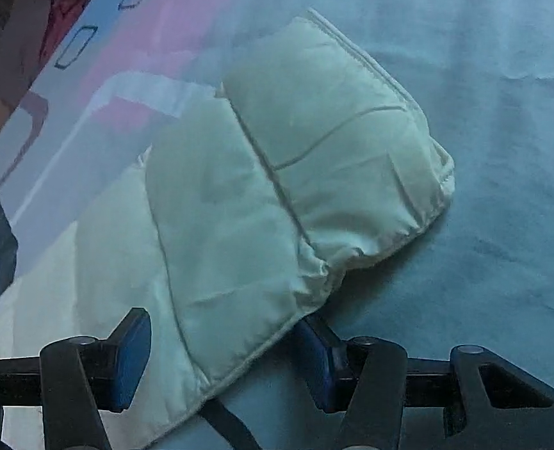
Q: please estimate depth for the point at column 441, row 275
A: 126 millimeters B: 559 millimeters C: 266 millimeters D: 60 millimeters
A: A
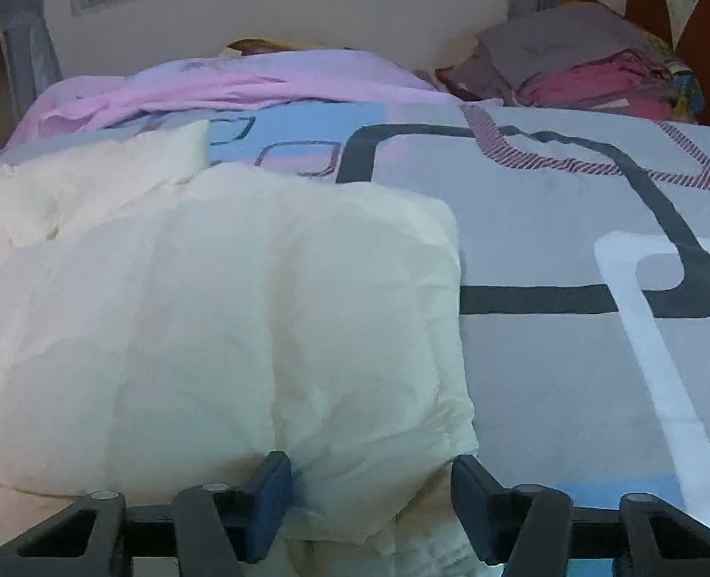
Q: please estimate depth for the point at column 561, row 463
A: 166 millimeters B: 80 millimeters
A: A
